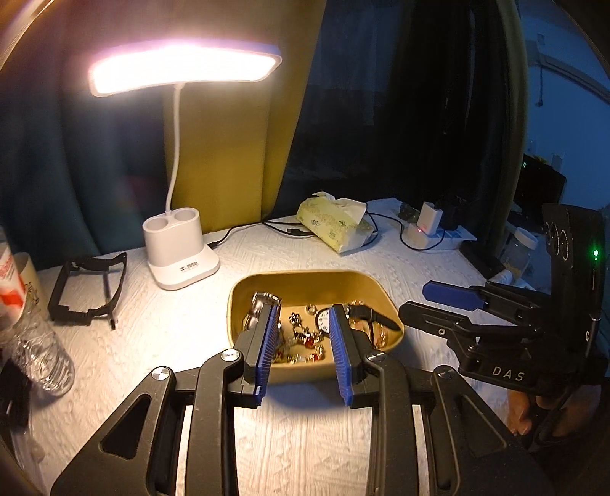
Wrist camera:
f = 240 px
Operator: Seen from the camera, is the motion left or right when the hand shifts sideways from where the lit white desk lamp is to where the tissue pack is?
Robot: Right
Operator: To back away from the lit white desk lamp, should the gripper move toward the left or right side of the image?
Robot: Right
